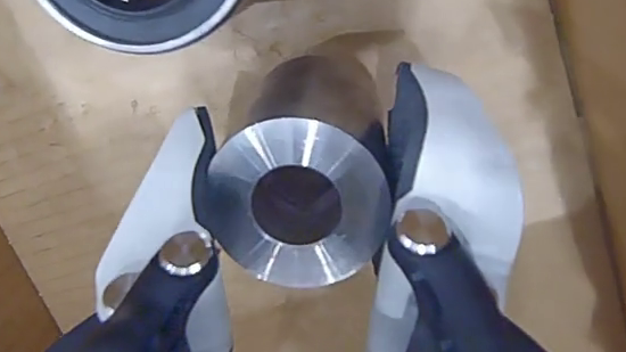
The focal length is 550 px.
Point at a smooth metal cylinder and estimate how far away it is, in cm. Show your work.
Position in the image: (297, 196)
Endpoints: (207, 183), (383, 163)
Span in pixels = sqrt((383 - 207)**2 + (183 - 163)**2) = 177 px
True span ~ 3.3 cm
Distance from the camera = focal length * true span / span in pixels = 550 * 3.3 / 177 = 10.3 cm
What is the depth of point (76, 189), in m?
0.20
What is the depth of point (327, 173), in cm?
10.0
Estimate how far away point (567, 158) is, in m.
0.17
